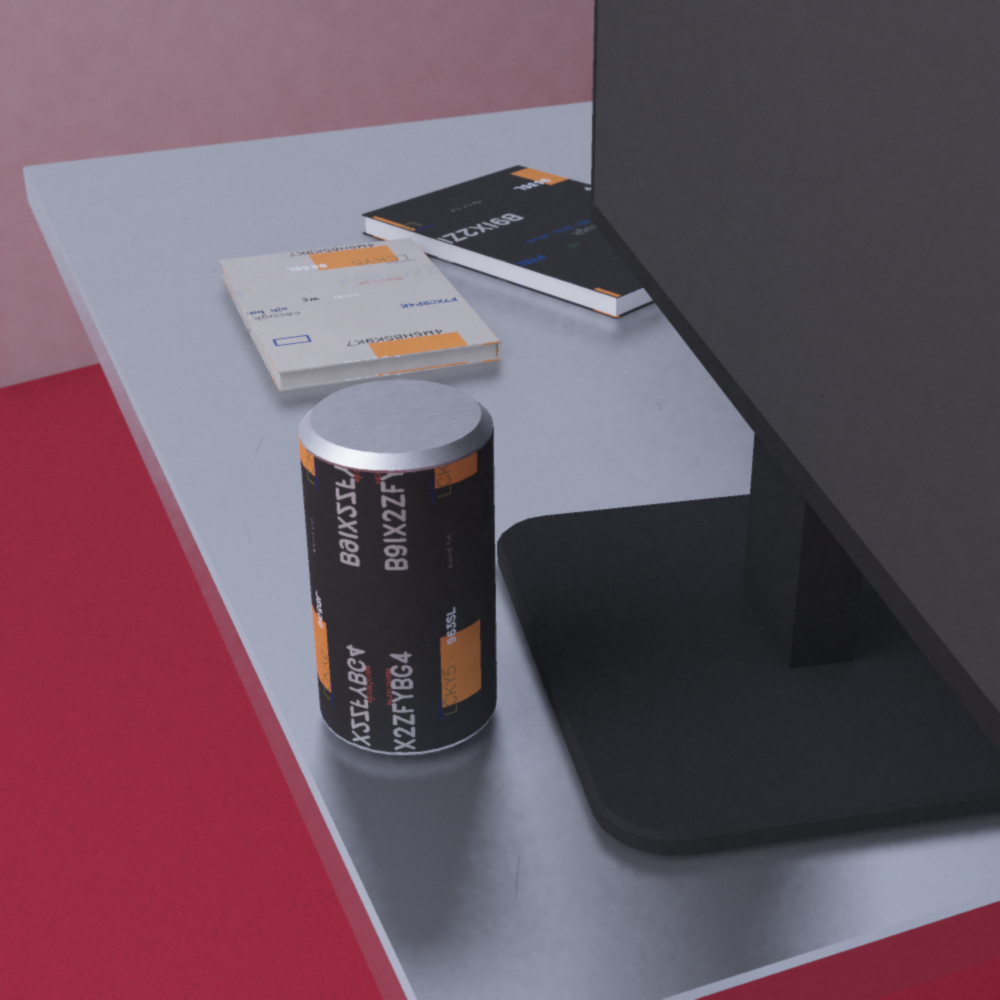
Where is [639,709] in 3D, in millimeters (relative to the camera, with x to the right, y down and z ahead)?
(51, 76, 573)

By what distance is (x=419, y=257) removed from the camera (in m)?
0.992

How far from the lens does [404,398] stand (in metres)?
0.544

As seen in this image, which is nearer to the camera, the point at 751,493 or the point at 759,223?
the point at 759,223

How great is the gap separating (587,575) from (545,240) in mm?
406

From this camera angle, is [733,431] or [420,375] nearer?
[733,431]

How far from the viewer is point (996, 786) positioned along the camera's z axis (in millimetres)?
533

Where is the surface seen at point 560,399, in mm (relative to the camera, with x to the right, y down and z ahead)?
(32, -53, 831)

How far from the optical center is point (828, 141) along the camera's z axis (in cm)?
48.1

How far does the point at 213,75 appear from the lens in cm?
293.8

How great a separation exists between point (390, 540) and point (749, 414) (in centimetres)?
15.0

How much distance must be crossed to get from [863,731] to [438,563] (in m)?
0.165

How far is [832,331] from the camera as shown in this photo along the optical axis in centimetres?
49.3

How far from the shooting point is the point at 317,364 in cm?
84.6

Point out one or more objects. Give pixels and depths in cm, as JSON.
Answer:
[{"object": "book", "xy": [355, 314], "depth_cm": 90.9}]

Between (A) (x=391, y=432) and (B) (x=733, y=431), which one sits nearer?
(A) (x=391, y=432)

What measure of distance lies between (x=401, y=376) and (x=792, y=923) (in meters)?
0.443

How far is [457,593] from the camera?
0.536m
